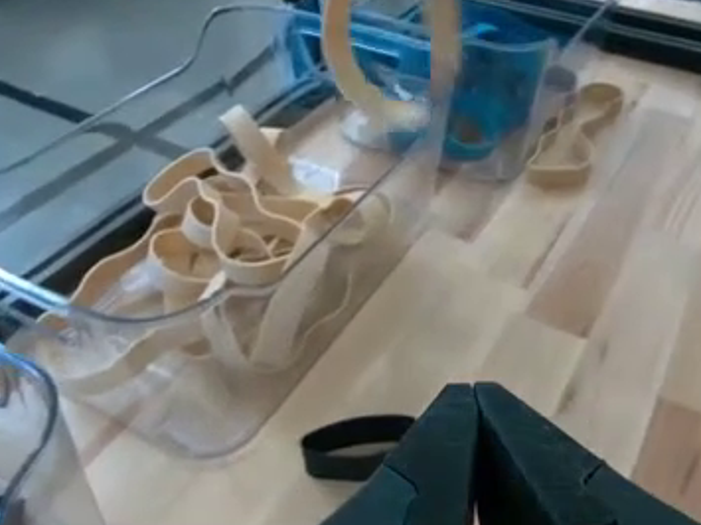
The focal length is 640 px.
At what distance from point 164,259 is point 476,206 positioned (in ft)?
0.679

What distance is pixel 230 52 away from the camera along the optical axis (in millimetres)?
2744

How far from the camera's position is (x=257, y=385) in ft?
1.053

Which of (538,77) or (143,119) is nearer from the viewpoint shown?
(538,77)

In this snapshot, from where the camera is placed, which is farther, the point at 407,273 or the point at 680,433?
the point at 407,273

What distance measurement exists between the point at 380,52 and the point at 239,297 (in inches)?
7.75

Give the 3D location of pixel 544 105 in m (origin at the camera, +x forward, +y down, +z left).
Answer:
(0.488, -0.121, -0.150)

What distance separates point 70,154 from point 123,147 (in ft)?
0.529

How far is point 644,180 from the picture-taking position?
1.482 feet

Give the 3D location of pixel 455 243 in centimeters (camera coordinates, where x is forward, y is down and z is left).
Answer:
(40.7, -1.2, -6.8)

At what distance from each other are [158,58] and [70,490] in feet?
8.775

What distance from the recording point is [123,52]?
2.768 m

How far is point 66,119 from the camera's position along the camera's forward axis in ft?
7.684

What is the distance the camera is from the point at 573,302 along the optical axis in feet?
1.191

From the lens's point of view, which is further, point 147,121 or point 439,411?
point 147,121

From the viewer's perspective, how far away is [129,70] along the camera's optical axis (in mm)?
2644

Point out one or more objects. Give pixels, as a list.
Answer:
- tan band (567,125)

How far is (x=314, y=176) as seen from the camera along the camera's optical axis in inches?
18.43
